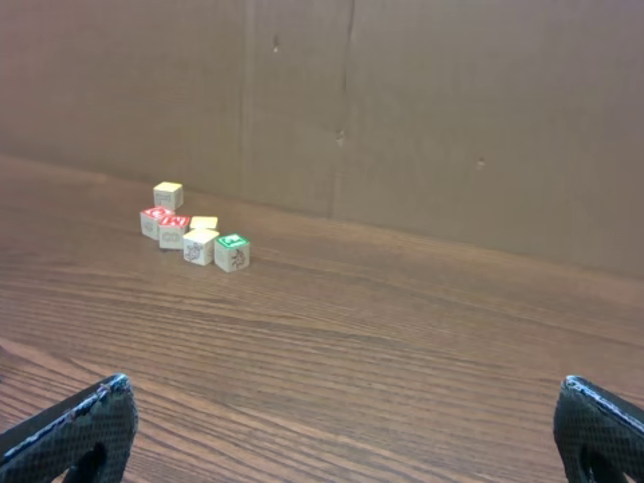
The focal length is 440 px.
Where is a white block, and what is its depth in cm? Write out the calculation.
Position in the image: (199, 240)
Edges: (201, 230), (201, 264)
Size in pixels = 264 - 230 = 34 px
Physical size ≈ 3.9 cm
Depth = focal length * physical size / size in pixels = 440 * 3.9 / 34 = 50.5 cm
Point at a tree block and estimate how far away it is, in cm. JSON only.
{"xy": [150, 215], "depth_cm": 52.6}
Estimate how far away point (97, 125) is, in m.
0.705
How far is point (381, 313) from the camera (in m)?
0.444
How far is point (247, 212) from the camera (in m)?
0.641
